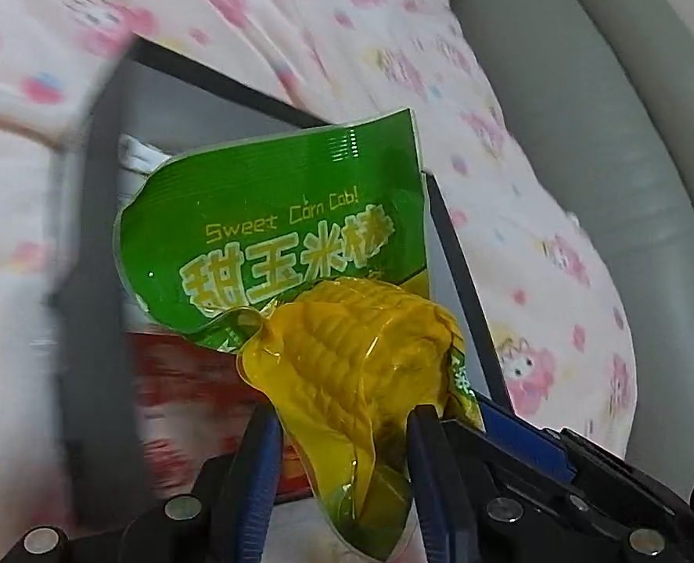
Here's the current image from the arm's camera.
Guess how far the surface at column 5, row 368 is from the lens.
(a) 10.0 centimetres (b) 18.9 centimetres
b
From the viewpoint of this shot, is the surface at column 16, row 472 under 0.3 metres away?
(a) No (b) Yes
b
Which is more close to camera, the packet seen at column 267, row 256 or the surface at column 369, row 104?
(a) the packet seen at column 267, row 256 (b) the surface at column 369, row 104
a
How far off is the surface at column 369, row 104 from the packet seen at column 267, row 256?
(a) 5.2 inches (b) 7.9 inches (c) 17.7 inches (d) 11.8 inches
c
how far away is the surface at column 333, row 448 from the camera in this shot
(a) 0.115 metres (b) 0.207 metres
a
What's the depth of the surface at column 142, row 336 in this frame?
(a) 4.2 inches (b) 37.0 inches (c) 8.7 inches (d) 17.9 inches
c
